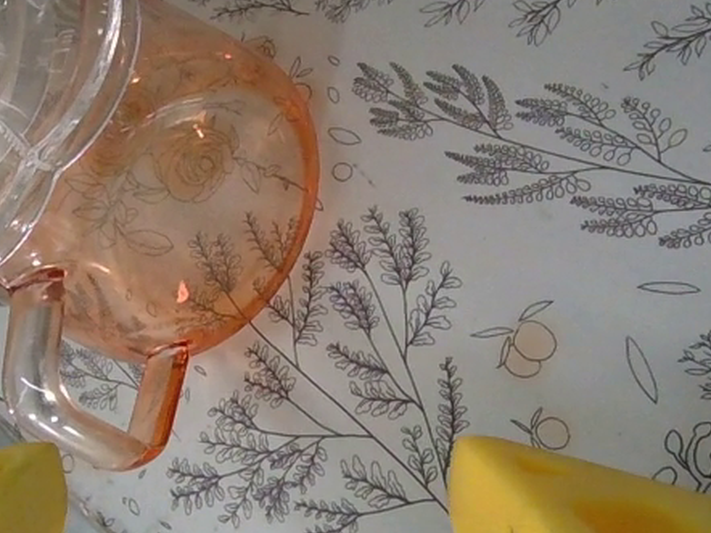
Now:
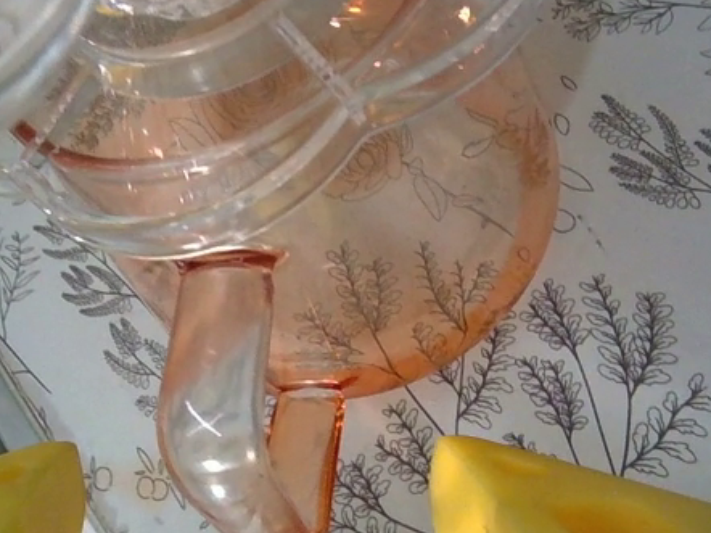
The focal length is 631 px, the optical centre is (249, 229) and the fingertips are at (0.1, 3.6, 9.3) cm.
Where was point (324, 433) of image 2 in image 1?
[164, 379]
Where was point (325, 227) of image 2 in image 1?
[183, 225]
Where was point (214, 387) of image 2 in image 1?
[27, 364]
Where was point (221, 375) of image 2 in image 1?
[29, 356]
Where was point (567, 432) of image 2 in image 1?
[367, 331]
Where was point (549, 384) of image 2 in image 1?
[351, 299]
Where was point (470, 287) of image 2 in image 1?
[285, 239]
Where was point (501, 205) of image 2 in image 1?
[294, 168]
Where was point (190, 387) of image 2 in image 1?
[16, 367]
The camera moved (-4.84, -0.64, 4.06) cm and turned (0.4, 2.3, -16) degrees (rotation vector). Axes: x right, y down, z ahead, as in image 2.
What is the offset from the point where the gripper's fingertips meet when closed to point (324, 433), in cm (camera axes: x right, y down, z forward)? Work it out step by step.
Match in image 1: (164, 379)
Lens distortion: small
With the camera's turn undone = (164, 379) rotated by (-0.4, -2.3, 16) degrees = (99, 352)
Shift in x = 99 - 324 = -225 px
Pixels from centre = 99 - 249 = -150 px
Depth = (focal length · move right - pixels from centre · move ahead) / shift = (631 · (-4.84) - (-150) · 4.06) / (-225) = (-3054.04 - (-609)) / (-225) = -2445.04 / (-225) = 10.9 cm
Right of the camera = (x - centre x) · depth / focal length = (324 - 249) · 10.9 / 631 = 1.3 cm
Down from the camera = (y - centre y) · depth / focal length = (433 - 229) · 10.9 / 631 = 3.5 cm
Offset = (right, down, depth) - fingertips = (1.3, 3.5, 10.9) - (0.1, 3.6, 9.3) = (1.2, -0.1, 1.6) cm
Between the fingers? maybe
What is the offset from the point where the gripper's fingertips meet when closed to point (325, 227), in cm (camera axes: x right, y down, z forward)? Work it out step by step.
Match in image 1: (183, 225)
Lens distortion: small
With the camera's turn undone = (183, 225) rotated by (-0.4, -2.3, 16) degrees = (161, 208)
Shift in x = 161 - 325 = -164 px
Pixels from centre = 161 - 249 = -88 px
Depth = (focal length · move right - pixels from centre · move ahead) / shift = (631 · (-4.84) - (-88) · 4.06) / (-164) = (-3054.04 - (-357.28)) / (-164) = -2696.76 / (-164) = 16.4 cm
Right of the camera = (x - centre x) · depth / focal length = (325 - 249) · 16.4 / 631 = 2.0 cm
Down from the camera = (y - centre y) · depth / focal length = (227 - 229) · 16.4 / 631 = -0.1 cm
Offset = (right, down, depth) - fingertips = (2.0, -0.1, 16.4) - (0.1, 3.6, 9.3) = (1.9, -3.7, 7.1) cm
Between the fingers? no
